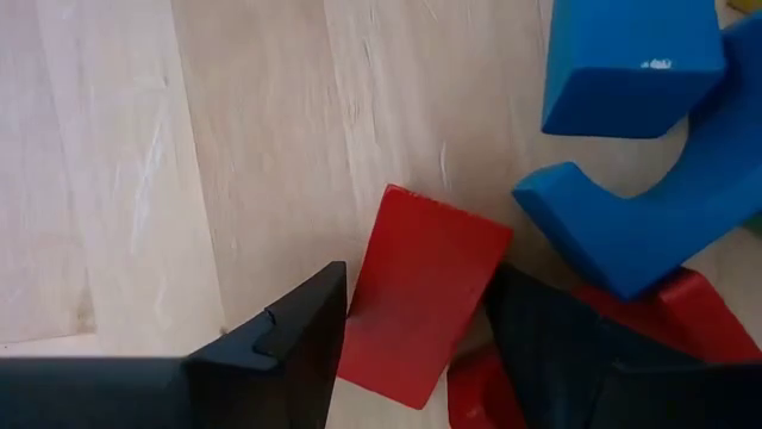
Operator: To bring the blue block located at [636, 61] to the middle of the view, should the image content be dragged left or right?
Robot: left
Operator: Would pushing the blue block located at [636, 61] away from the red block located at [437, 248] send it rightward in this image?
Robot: yes
